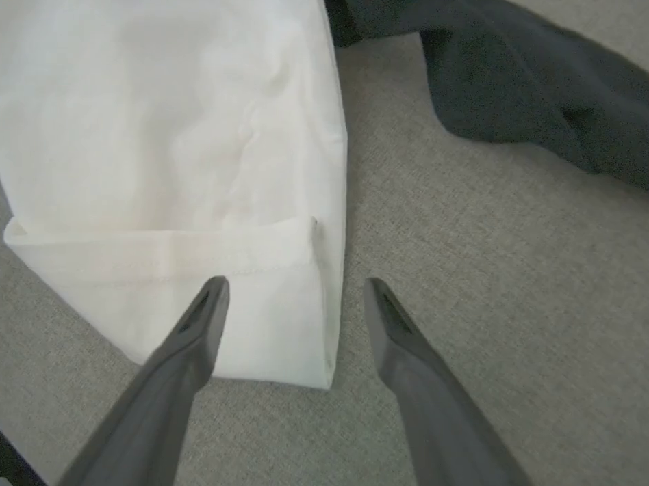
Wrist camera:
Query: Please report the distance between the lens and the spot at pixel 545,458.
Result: 12.7 centimeters.
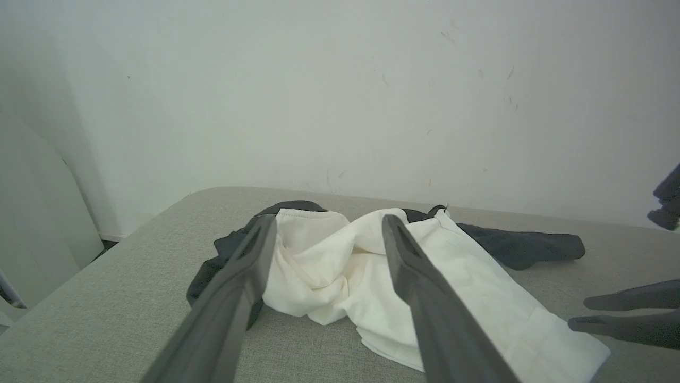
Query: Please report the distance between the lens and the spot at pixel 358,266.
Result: 29.4 centimeters.
